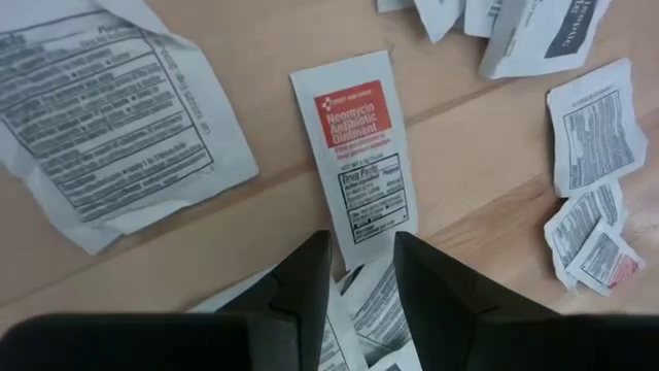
the dark label seen at (570,36) distance to camera = 10.2 cm
the red-marked packet seen at (346,96) length = 5.8 cm
depth at the red-marked packet seen at (346,96) = 8.7 cm
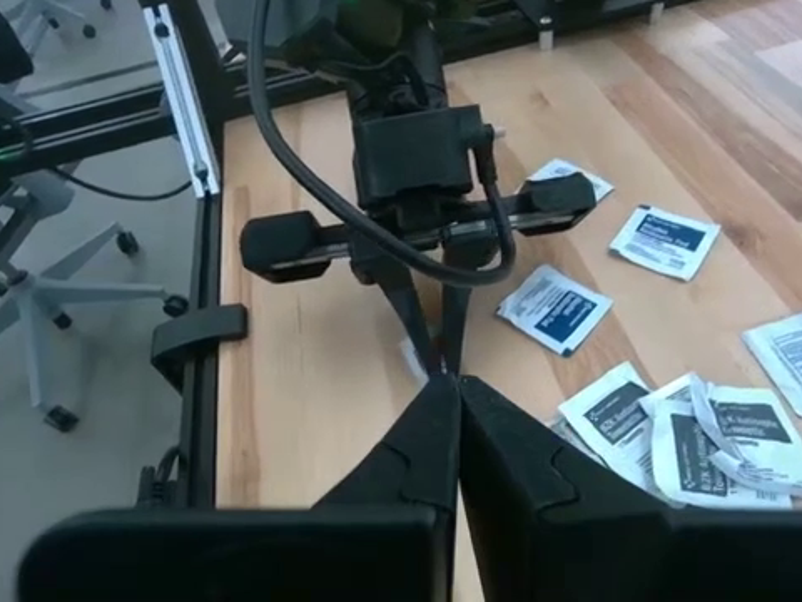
the blue-marked packet seen at (555,308) distance to camera = 31.5 cm
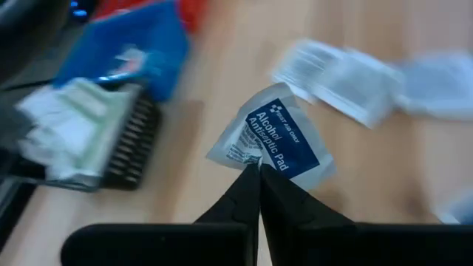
the blue bin distance to camera = 33.9 cm
